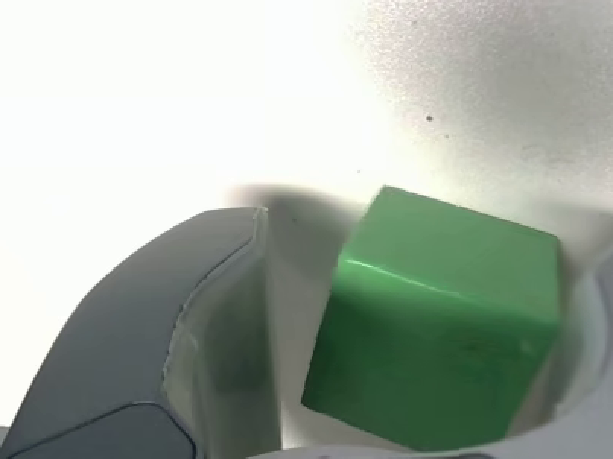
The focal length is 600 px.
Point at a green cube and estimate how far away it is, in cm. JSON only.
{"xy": [432, 319], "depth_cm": 10.9}
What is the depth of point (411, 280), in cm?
10.8
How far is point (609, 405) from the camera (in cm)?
6.4
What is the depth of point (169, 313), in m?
0.09
